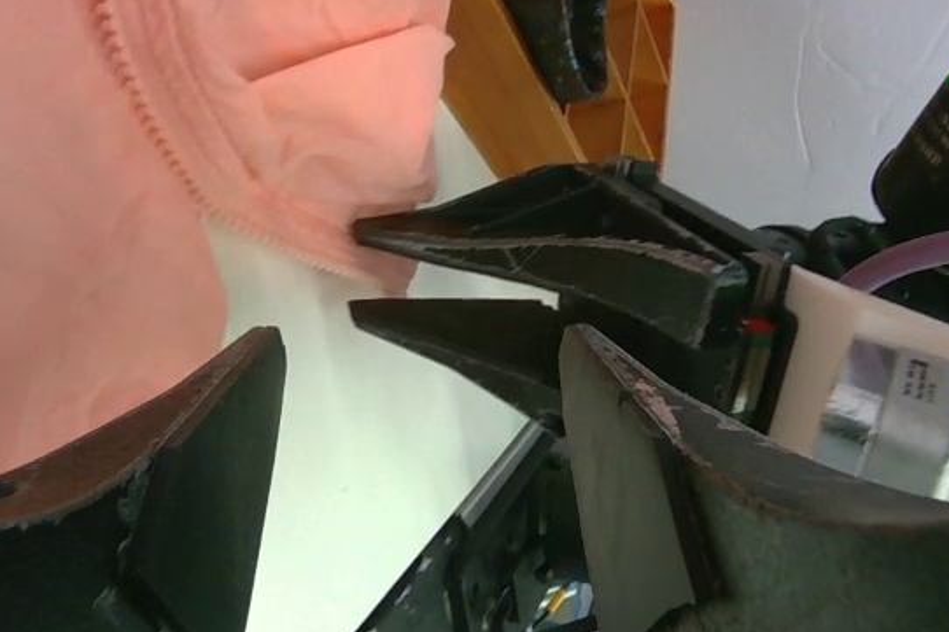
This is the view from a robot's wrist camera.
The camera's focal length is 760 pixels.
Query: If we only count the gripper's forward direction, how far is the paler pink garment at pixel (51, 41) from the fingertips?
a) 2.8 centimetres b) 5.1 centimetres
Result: b)
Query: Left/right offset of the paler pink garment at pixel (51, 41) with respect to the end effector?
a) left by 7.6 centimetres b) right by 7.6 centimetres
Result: a)
